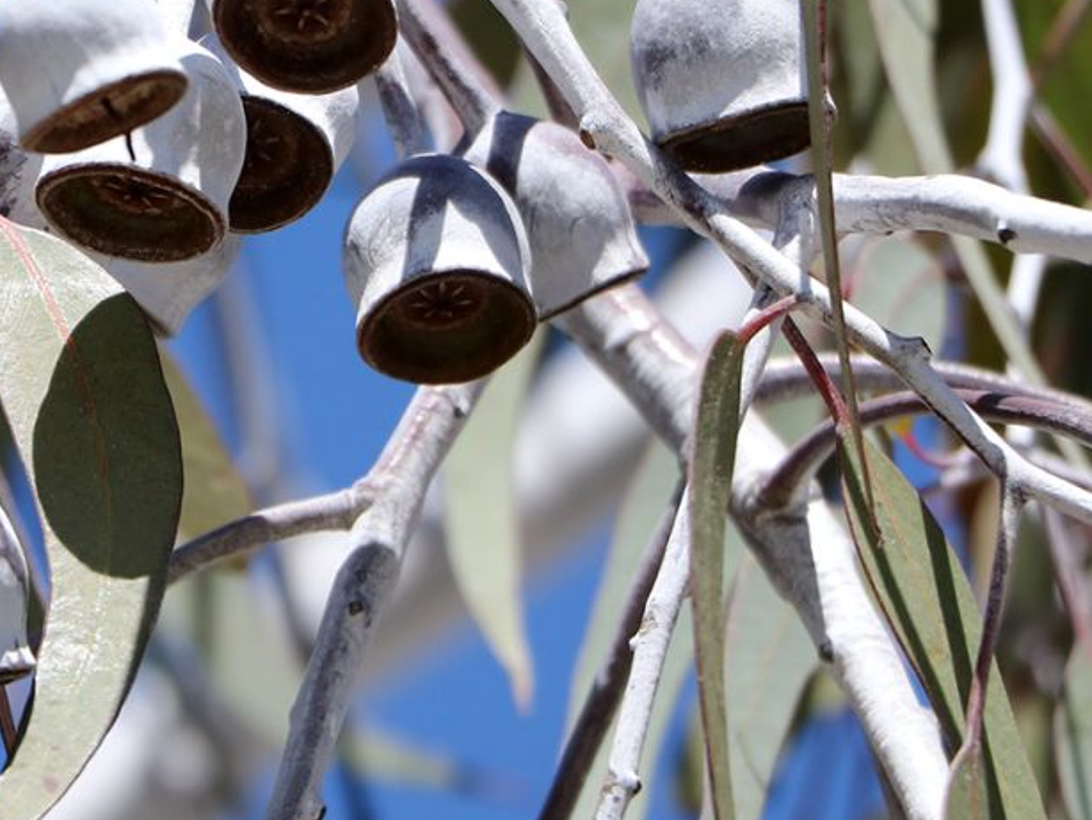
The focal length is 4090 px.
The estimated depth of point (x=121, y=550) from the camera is 43.5 centimeters.
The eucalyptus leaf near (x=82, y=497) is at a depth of 43.9 centimeters.
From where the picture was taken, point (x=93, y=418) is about 44.4 centimeters away.
